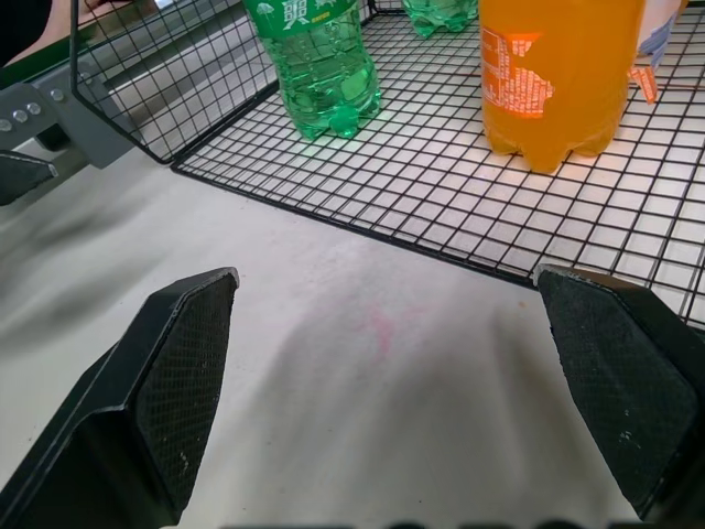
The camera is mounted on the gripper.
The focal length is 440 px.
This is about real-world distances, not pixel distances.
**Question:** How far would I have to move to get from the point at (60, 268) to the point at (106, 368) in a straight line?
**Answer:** approx 23.5 cm

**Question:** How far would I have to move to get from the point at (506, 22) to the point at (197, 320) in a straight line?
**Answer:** approx 16.2 cm

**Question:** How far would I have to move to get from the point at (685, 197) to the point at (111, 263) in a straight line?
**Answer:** approx 27.7 cm

